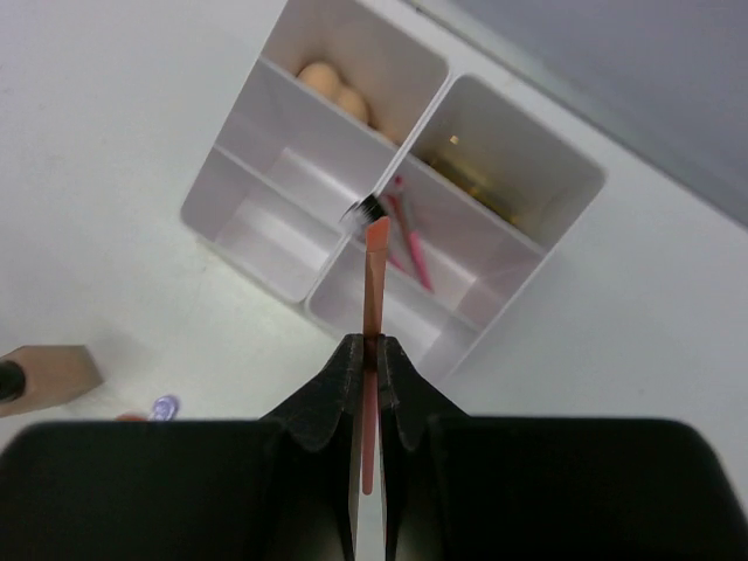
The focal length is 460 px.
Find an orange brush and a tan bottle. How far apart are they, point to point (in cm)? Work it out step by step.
Orange brush: pixel (378, 233), depth ≈ 14.9 cm
Tan bottle: pixel (40, 376), depth ≈ 26.5 cm
Gap in the image plane ≈ 20.8 cm
Depth gap = 26.5 - 14.9 = 11.6 cm
Distance = √(gap in the image plane² + depth gap²) = √(20.8² + 11.6²) = 23.8 cm
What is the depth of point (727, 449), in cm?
35.1
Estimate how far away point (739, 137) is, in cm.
35.8
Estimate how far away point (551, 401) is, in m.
0.347
